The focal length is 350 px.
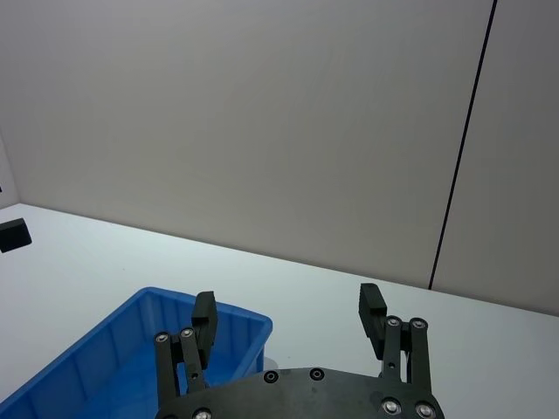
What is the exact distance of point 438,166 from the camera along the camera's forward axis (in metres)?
0.492

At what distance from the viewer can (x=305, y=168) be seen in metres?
0.571

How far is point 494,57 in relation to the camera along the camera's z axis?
42.2cm

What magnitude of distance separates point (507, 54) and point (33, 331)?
0.710 m

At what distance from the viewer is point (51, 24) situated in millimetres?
651

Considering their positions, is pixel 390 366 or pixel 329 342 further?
pixel 329 342

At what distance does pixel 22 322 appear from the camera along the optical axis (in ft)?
1.572

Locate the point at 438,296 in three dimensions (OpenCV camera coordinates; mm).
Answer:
(254, 137, 540)

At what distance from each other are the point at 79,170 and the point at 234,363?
58.8 centimetres

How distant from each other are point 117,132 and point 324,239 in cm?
46.1

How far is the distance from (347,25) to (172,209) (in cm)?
46.4

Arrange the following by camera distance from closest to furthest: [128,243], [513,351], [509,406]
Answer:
[509,406]
[513,351]
[128,243]

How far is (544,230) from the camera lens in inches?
18.34

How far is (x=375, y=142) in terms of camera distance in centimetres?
51.4

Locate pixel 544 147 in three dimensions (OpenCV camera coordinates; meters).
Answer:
(0.339, -0.079, 0.433)

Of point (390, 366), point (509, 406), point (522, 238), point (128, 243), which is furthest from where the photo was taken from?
point (128, 243)

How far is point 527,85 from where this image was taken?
418mm

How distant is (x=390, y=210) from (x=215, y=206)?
1.057 ft

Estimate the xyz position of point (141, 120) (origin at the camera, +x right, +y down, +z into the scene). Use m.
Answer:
(-0.263, -0.171, 0.658)

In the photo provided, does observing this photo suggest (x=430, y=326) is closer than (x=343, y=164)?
Yes

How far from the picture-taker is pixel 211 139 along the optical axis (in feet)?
2.021

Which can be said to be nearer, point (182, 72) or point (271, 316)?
point (271, 316)

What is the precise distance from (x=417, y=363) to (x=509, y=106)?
436 millimetres
